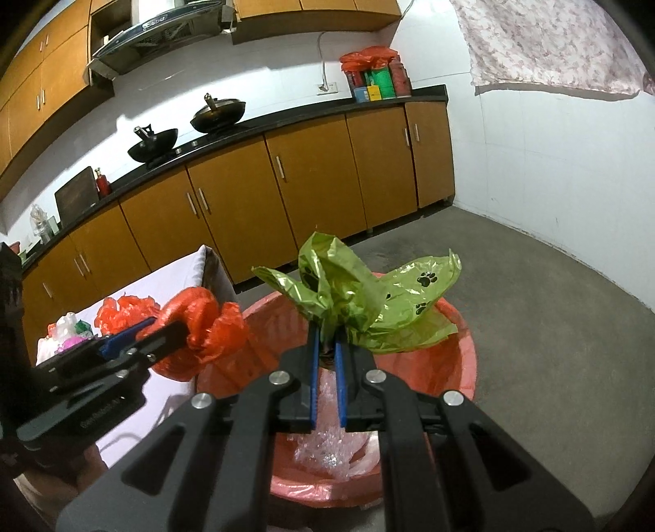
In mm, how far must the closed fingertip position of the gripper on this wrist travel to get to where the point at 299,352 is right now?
35

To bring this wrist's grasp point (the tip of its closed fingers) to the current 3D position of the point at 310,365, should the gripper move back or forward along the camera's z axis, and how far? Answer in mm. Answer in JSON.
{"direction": "back", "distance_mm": 42}

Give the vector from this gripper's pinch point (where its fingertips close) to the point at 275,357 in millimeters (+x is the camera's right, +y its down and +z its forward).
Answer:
(-73, 91, 208)

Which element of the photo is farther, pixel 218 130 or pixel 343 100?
pixel 343 100

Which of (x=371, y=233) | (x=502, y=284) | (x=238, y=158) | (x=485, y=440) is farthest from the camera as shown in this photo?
(x=371, y=233)

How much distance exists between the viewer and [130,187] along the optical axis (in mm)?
838

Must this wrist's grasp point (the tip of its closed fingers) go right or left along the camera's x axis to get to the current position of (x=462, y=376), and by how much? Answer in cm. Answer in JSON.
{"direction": "right", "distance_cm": 11.1}

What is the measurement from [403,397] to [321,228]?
1265mm

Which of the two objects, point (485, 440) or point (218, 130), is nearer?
point (485, 440)

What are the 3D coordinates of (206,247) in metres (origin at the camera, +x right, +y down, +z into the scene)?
(-0.272, -0.046, 0.527)

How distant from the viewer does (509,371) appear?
0.567 meters

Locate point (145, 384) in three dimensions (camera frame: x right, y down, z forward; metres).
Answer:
(-0.221, 0.144, 0.224)

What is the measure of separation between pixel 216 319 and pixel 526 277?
1.191 m

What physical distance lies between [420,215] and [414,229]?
200 mm

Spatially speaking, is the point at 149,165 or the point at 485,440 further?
the point at 149,165

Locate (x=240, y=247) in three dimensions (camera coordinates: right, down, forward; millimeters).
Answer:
(-423, -100, 1186)

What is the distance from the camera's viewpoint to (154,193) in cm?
90.9

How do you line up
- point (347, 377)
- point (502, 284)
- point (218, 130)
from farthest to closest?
point (218, 130) → point (502, 284) → point (347, 377)

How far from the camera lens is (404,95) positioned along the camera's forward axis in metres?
1.402

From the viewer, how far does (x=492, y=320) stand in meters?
0.751

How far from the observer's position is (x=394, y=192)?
1.368 meters

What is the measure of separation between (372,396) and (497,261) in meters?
1.240

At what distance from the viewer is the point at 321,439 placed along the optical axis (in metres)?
0.285

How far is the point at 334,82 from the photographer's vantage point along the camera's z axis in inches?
57.04

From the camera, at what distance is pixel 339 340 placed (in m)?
0.103

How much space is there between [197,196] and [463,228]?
143.5 centimetres

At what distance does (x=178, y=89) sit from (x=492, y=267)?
2077 millimetres
